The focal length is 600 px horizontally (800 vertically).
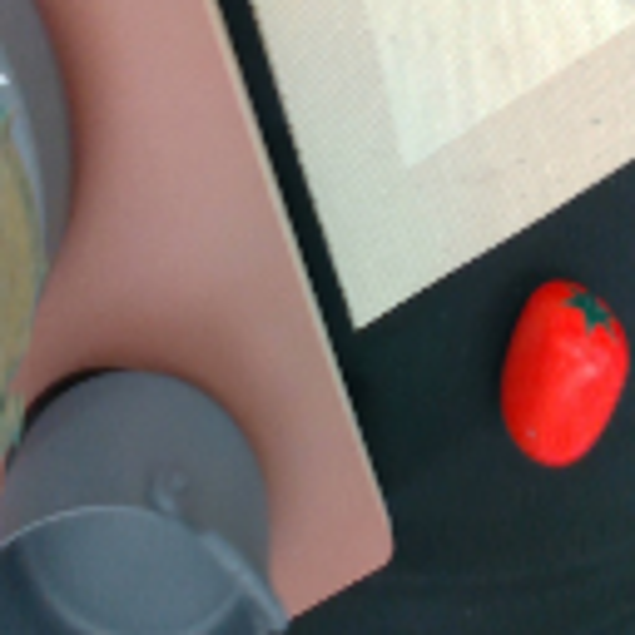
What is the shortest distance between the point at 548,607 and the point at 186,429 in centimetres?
25.6

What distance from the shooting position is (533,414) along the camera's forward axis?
29.5 cm

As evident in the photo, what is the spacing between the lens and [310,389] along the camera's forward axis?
0.27 m

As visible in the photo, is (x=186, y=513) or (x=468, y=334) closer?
(x=186, y=513)

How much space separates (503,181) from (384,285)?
66mm

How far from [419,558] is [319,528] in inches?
3.71

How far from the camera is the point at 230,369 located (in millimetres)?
263

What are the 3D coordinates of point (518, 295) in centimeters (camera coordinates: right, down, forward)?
(10.0, -1.0, 30.1)

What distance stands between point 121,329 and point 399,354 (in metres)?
0.14

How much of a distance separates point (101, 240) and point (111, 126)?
35 millimetres

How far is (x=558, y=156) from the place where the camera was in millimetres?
276

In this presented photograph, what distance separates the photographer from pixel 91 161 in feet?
0.76

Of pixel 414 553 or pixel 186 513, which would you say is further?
pixel 414 553

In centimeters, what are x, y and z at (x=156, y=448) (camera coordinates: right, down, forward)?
(-5.8, 3.4, 21.8)

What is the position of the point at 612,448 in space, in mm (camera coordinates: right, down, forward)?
(160, 51, 329)

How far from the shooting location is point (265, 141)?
0.28 metres

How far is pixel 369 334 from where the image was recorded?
1.020 ft

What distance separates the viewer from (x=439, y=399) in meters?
0.32

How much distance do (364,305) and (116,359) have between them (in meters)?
0.12

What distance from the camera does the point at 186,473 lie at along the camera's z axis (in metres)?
0.22
